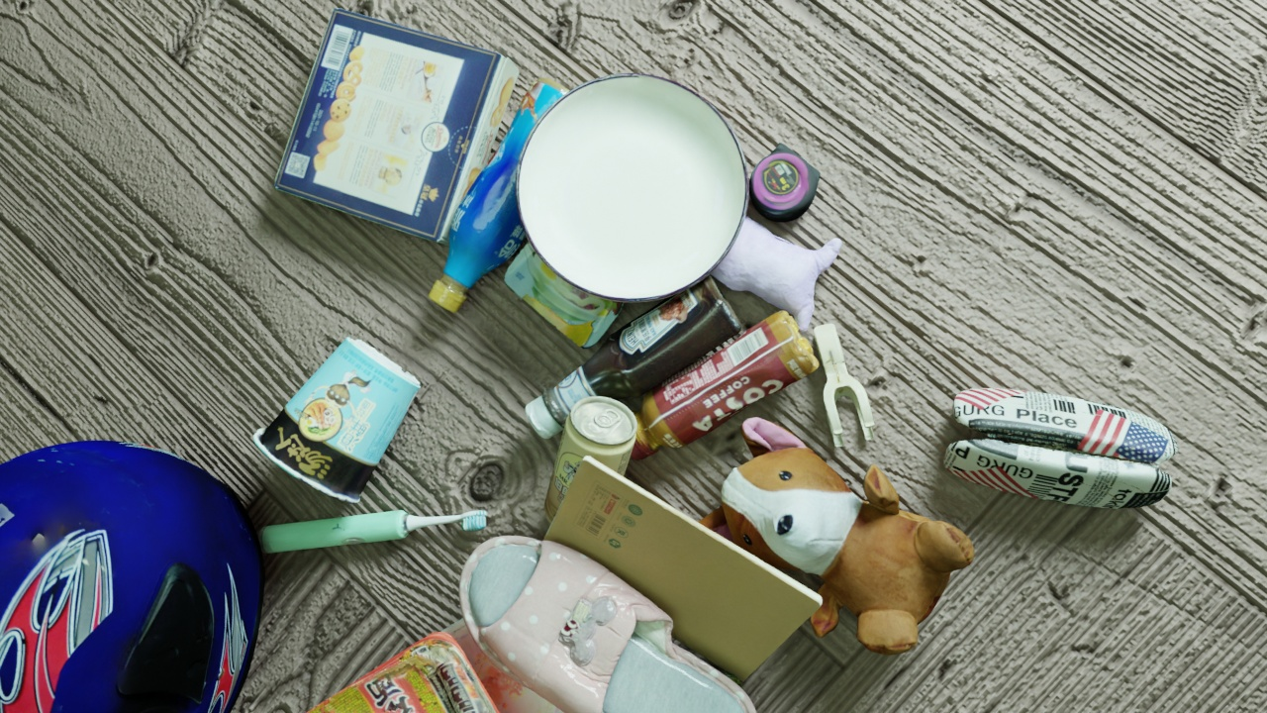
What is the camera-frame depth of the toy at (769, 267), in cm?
77.0
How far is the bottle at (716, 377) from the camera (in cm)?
75.8
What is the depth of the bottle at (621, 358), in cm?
77.1
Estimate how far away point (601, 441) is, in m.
0.72
